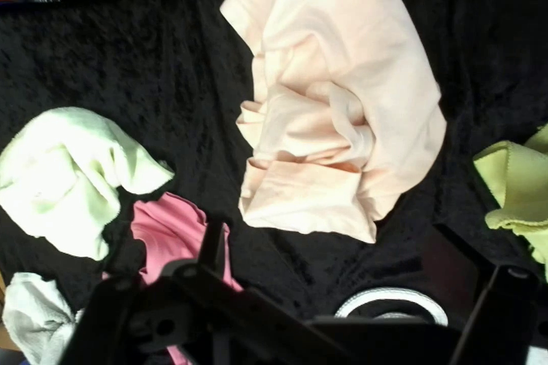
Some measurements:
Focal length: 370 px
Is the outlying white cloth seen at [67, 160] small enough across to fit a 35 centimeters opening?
Yes
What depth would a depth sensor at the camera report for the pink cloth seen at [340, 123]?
~28.0 centimeters
